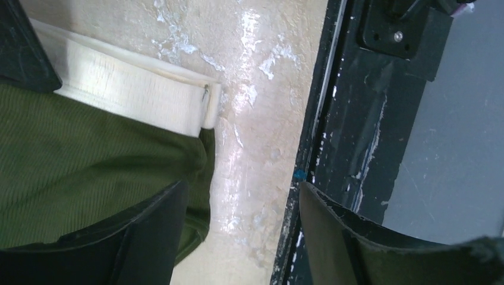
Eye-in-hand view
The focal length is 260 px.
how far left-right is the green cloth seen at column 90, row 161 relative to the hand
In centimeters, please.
Close to 11.2 centimeters left.

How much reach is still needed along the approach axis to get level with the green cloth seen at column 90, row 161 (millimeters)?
The green cloth seen at column 90, row 161 is 32 millimeters ahead.

